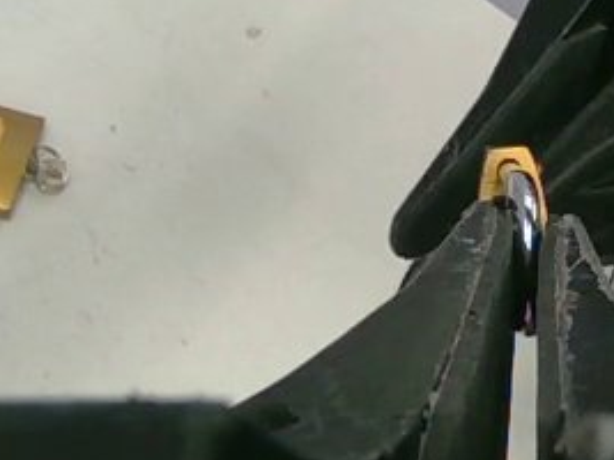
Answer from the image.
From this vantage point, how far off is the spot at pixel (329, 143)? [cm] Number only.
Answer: 71.0
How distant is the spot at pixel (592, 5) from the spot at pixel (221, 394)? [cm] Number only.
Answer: 41.5
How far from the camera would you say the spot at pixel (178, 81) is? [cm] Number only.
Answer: 69.6
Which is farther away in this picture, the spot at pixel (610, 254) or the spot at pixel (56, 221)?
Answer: spot at pixel (56, 221)
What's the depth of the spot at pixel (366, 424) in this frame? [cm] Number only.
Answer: 7.5
